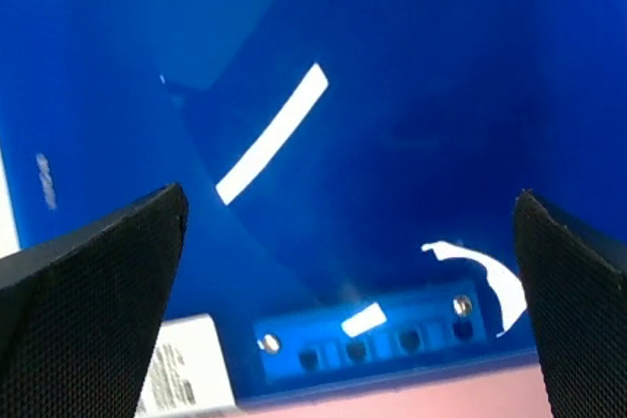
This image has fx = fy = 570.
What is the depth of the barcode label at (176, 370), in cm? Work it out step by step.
Physical size ~ 4.4 cm
Opposite edges: (167, 323), (185, 416)
Apparent size = sqrt((185 - 167)**2 + (416 - 323)**2) = 95 px
Depth = focal length * physical size / apparent size = 570 * 4.4 / 95 = 26.4 cm
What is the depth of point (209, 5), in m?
0.26
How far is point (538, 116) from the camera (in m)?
0.24
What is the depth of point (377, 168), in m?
0.25
